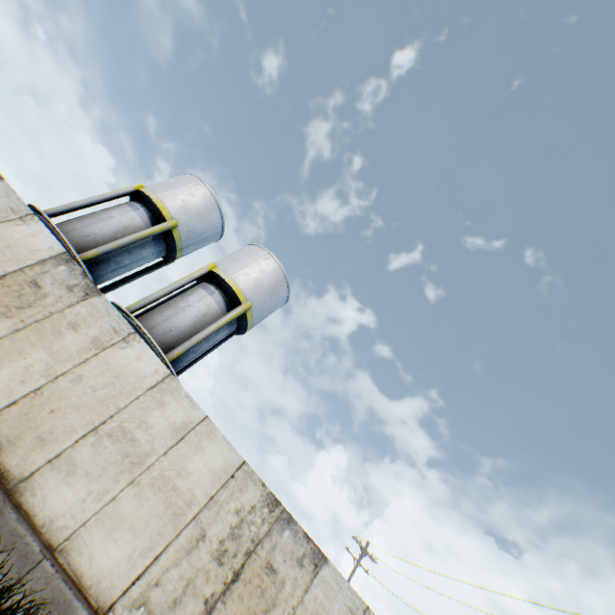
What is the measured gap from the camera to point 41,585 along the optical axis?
14.9ft

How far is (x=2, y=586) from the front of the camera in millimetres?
4188

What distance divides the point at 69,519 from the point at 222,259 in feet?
41.3

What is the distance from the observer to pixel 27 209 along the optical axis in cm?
704

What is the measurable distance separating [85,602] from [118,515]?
3.58 ft

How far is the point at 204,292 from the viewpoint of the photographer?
48.1ft

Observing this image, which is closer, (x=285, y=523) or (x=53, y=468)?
(x=53, y=468)

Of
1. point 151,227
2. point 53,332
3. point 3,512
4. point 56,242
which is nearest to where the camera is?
point 3,512

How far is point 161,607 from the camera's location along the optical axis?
16.2ft

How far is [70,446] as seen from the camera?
5.43 m

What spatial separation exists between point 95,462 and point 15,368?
2.28 metres

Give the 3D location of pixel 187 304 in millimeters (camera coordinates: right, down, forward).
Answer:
(-5471, -154, 14062)

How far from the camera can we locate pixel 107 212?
578 inches

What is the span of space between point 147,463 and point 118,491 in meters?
0.57

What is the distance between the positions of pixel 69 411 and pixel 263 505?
4.08 metres

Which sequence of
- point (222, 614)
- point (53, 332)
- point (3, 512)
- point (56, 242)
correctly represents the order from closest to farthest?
1. point (3, 512)
2. point (222, 614)
3. point (53, 332)
4. point (56, 242)

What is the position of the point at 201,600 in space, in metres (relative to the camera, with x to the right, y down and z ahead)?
(-1.78, 4.92, 5.17)

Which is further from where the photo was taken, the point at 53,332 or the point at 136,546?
the point at 53,332

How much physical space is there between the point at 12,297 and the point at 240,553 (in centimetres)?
665

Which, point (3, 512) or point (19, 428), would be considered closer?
point (3, 512)

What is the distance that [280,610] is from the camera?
550 centimetres

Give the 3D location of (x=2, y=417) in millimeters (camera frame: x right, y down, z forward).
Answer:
(-5213, 1880, 5254)

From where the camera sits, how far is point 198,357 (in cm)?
1606
